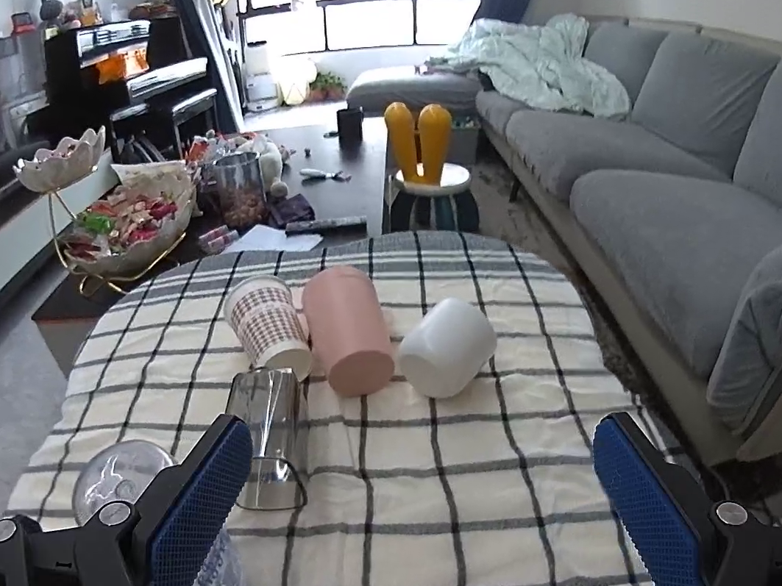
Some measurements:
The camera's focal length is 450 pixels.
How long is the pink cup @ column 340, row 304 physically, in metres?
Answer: around 0.121 metres
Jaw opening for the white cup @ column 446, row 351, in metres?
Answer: around 0.084 metres
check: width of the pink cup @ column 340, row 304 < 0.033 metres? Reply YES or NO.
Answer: NO
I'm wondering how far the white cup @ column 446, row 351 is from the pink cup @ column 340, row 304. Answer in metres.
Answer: around 0.105 metres
